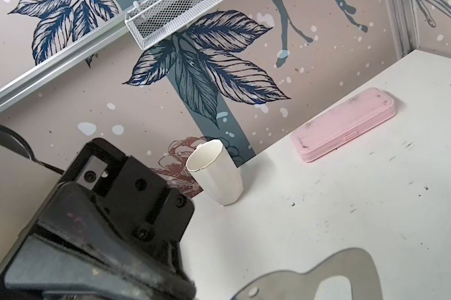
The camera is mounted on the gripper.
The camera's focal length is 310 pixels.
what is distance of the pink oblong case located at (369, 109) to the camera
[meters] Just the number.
0.616

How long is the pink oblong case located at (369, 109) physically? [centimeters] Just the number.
20.5

